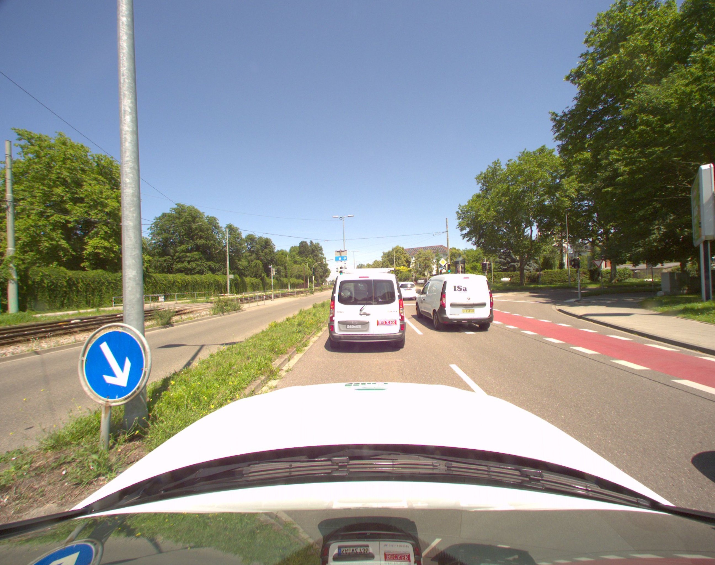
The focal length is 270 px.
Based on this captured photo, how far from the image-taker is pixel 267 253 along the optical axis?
2587 inches

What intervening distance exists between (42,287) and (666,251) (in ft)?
139

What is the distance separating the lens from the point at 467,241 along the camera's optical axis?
44.7 m

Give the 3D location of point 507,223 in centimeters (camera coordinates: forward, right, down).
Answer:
(3975, 2160, -839)

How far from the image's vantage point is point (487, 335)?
744cm

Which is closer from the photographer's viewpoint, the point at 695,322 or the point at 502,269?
the point at 695,322

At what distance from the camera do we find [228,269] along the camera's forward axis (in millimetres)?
42262

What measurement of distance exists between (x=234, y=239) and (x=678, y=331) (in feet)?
155

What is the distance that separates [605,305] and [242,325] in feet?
57.0

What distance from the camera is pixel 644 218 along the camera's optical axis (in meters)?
18.1

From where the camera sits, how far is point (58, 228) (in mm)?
21936

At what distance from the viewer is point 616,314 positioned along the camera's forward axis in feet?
33.9

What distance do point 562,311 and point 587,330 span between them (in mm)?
6052

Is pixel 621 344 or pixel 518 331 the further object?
pixel 518 331

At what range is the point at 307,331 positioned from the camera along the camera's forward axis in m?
7.39

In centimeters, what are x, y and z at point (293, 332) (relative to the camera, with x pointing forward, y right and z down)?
(717, -185, 136)

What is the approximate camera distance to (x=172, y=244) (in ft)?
148

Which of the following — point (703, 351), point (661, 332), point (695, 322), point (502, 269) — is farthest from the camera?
point (502, 269)

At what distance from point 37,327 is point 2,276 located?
9034mm

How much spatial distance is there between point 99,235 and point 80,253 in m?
2.57

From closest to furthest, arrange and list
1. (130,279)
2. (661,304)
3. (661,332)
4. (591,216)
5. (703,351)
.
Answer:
(703,351) → (661,332) → (661,304) → (130,279) → (591,216)

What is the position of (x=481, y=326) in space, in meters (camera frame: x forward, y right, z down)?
(8.60, 3.84, 1.44)

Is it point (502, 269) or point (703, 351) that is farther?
point (502, 269)
